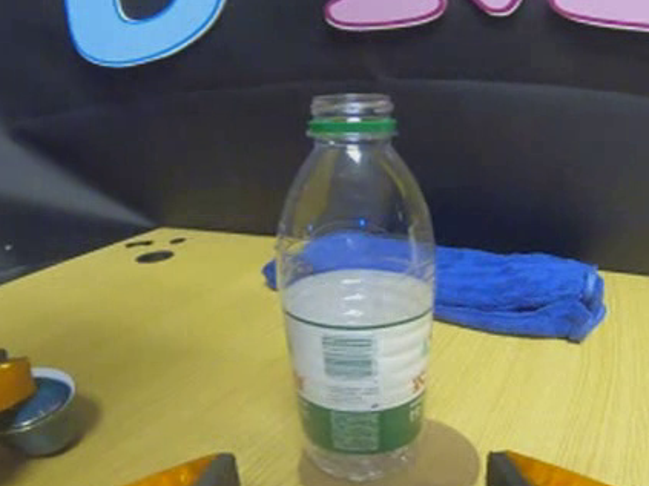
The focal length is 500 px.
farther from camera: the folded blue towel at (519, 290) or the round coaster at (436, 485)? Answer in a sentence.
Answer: Between the folded blue towel at (519, 290) and the round coaster at (436, 485), the one lying at greater depth is the folded blue towel.
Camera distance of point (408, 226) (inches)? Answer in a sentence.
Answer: Looking through the camera, point (408, 226) is about 7.3 inches away.
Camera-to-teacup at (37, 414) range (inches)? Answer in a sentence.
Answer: The distance between the lens and the teacup at (37, 414) is 9.3 inches.
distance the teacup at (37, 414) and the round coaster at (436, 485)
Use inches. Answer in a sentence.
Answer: The vector from the teacup at (37, 414) to the round coaster at (436, 485) has a length of 9.2 inches.
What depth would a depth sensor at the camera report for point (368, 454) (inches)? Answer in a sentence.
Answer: The camera sees point (368, 454) at a depth of 8.5 inches.
